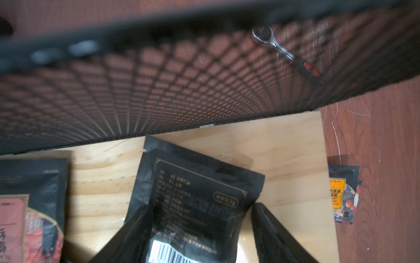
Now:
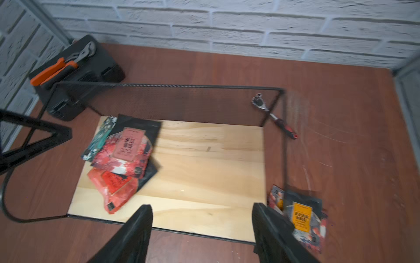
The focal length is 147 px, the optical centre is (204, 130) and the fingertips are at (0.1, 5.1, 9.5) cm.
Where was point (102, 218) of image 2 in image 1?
out of view
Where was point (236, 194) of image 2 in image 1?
out of view
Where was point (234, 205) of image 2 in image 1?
out of view
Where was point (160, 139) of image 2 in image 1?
[80, 198]
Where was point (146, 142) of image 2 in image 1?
[41, 224]
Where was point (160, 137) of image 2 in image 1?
[77, 193]
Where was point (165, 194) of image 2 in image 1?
out of view
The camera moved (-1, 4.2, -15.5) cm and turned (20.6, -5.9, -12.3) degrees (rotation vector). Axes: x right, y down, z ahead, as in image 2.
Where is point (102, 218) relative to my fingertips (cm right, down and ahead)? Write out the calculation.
Match in image 1: out of view, so can't triangulate
Depth by eye ≈ 20.8 cm
Right of the camera ≈ -14.4 cm
Down from the camera ≈ 11.6 cm
From the fingertips = (right, down, depth) - fingertips = (-14.4, 11.6, 20.8) - (0.1, 5.1, 9.5) = (-14.5, 6.5, 11.3) cm
Would closing now pinch that exact spot? no
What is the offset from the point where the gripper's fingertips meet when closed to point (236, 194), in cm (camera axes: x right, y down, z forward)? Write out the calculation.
Match in image 1: out of view, so can't triangulate
Depth by eye ≈ 20.6 cm
Right of the camera ≈ 4.5 cm
Down from the camera ≈ 8.4 cm
From the fingertips = (right, down, depth) - fingertips = (4.5, 8.4, 20.6) - (0.1, 5.1, 9.5) = (4.4, 3.3, 11.1) cm
Would closing now pinch that exact spot? no
